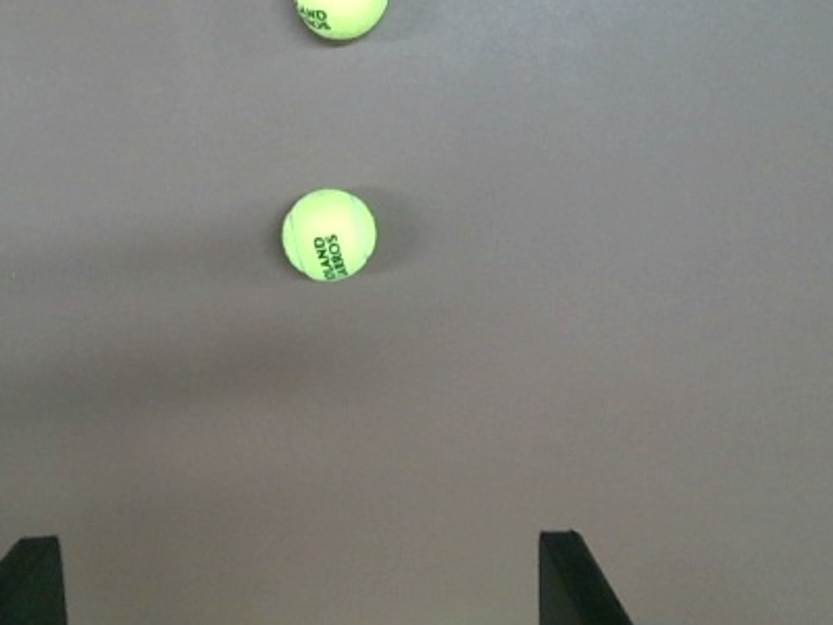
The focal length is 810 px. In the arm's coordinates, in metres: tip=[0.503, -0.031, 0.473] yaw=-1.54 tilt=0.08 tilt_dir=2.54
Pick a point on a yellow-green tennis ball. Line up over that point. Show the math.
Yellow-green tennis ball: at (330, 238)
Spot straight below the gripper: (362, 229)
Offset right in the image ≈ -0.022 m
Offset up in the image ≈ -0.004 m
Image right, in the arm's axes = (cos(yaw), sin(yaw)) = (cos(-1.54), sin(-1.54)) = (0.031, -1.000)
Image up, in the arm's axes = (-sin(yaw), cos(yaw)) = (1.000, 0.031)
Move = offset right × image right + offset up × image up = -0.022 × (0.031, -1.000) + (-0.004) × (1.000, 0.031) = (-0.005, 0.022) m
Target = tip + move = (0.503, -0.031) + (-0.005, 0.022) = (0.498, -0.009) m
Length of the move = √((-0.005)² + 0.022²) = 0.023 m
Lined up to begin with (within 0.02 m)? 0.023 ≥ 0.02, so no
